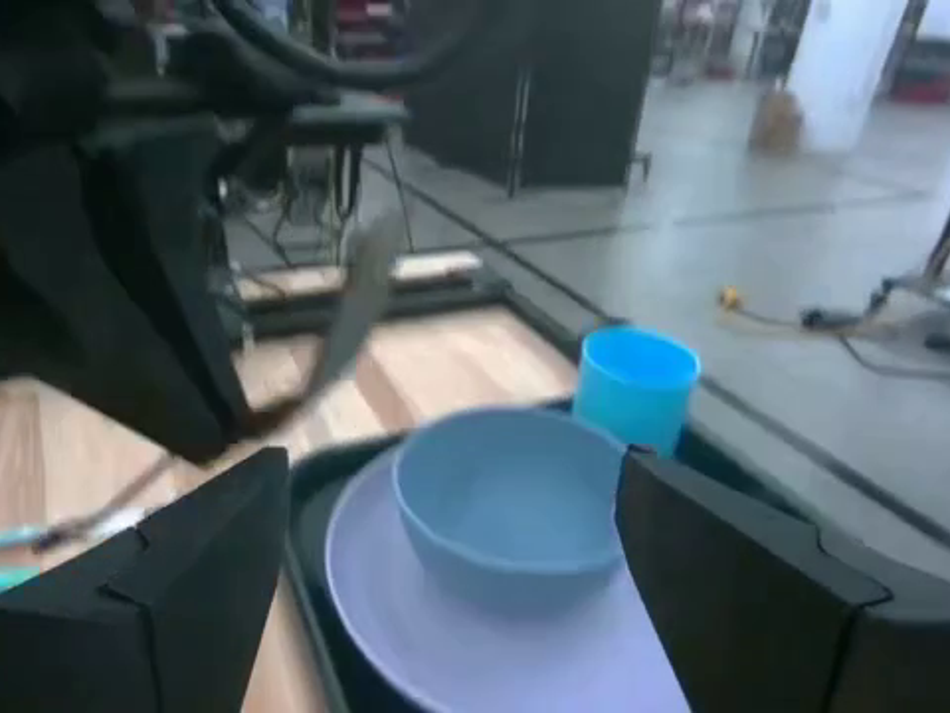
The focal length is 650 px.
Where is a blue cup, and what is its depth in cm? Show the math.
Pixel: (636, 405)
Opposite edges: (580, 370), (688, 403)
Span in pixels = √((688 − 580)² + (403 − 370)²) = 113 px
Actual span ≈ 8.0 cm
Depth = focal length × actual span / span in pixels = 650 × 8.0 / 113 = 46.0 cm
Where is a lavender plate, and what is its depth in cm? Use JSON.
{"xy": [464, 660], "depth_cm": 35.7}
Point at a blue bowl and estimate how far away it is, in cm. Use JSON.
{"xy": [509, 472], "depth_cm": 44.5}
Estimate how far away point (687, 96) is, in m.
5.655
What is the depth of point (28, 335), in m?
0.147
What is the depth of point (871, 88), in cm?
462.7
